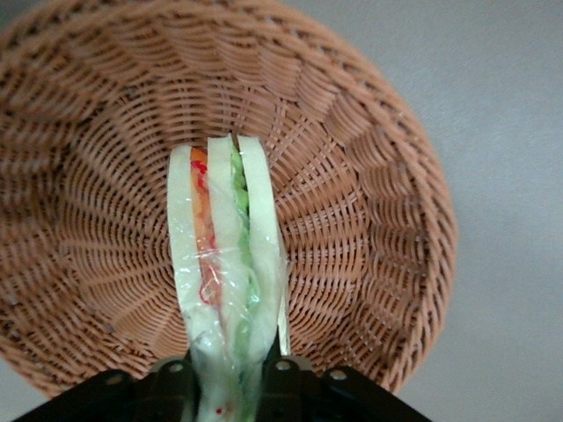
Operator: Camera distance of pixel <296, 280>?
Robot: Around 0.231 metres.
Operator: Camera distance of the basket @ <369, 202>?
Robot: Around 0.212 metres.
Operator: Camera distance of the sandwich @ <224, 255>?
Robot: Around 0.145 metres.
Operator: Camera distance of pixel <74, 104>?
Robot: Around 0.196 metres.
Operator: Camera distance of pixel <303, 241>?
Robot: Around 0.221 metres.
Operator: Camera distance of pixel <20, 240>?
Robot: Around 0.222 metres.
